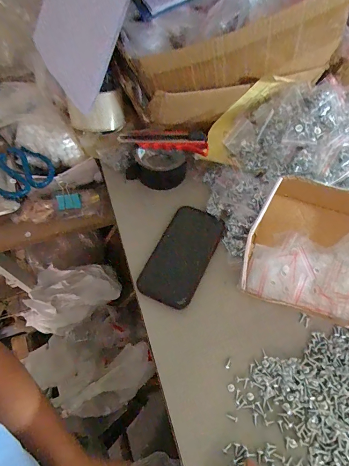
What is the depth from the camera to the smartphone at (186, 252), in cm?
42.7
